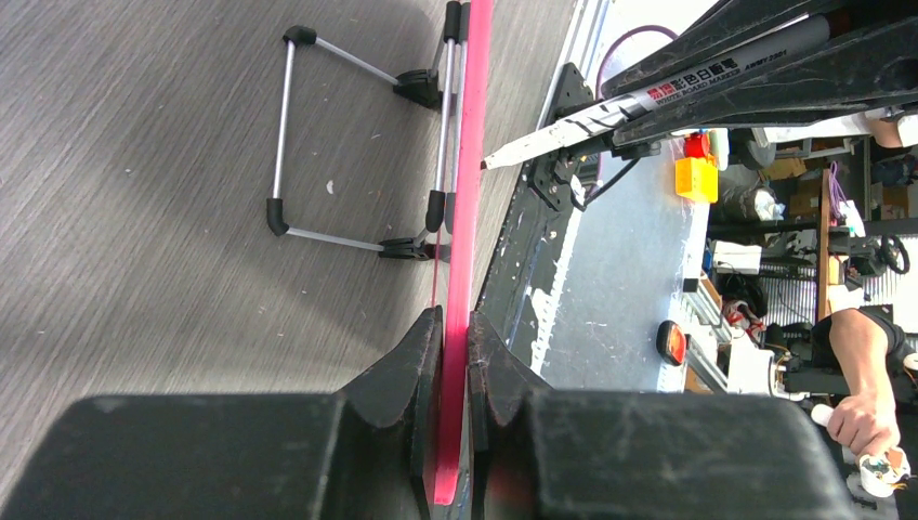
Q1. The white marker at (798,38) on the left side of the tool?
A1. No

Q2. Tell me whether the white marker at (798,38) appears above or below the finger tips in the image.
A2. Above

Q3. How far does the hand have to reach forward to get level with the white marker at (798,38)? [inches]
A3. 2.6

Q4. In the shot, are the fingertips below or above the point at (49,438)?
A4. Above

